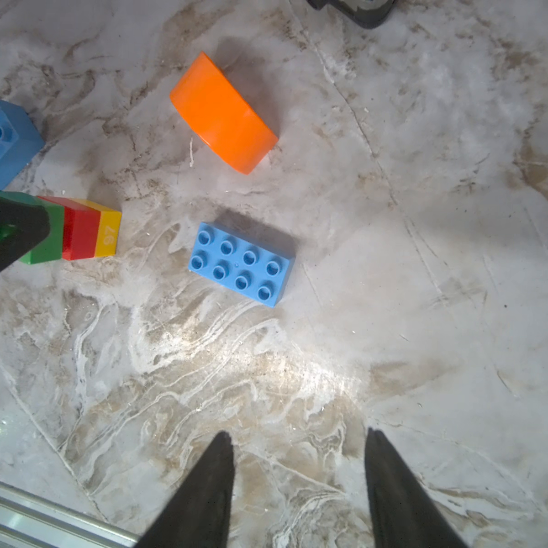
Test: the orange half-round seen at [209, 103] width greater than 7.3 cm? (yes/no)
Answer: No
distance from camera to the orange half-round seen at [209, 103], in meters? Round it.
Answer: 0.17 m
